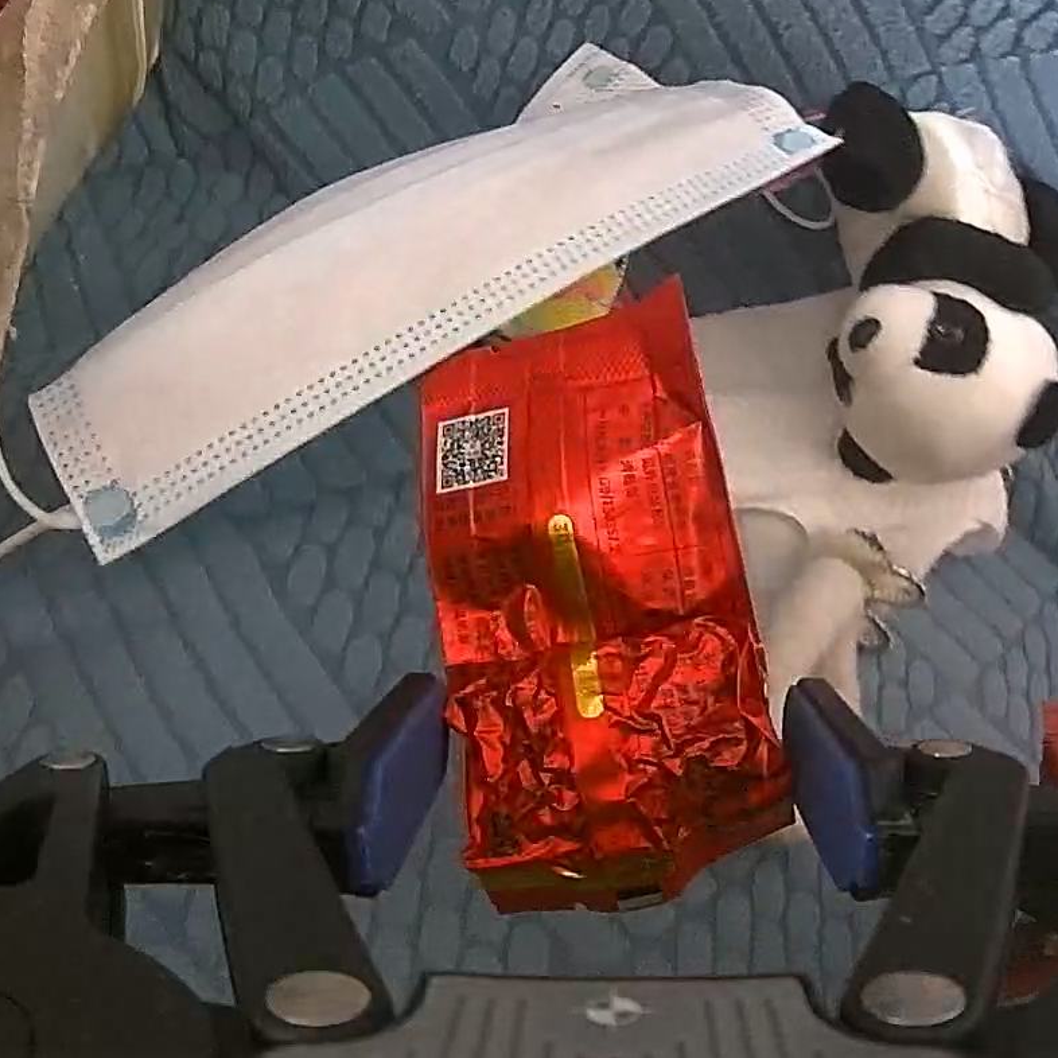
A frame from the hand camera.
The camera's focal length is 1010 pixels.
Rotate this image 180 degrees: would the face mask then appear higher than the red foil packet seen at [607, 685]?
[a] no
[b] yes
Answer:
[a] no
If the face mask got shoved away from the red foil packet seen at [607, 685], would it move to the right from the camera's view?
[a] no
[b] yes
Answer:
[a] no
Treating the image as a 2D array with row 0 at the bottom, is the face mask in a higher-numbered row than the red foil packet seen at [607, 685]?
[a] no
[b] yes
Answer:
[b] yes
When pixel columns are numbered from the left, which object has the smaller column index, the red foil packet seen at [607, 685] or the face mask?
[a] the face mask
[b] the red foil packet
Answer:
[a] the face mask
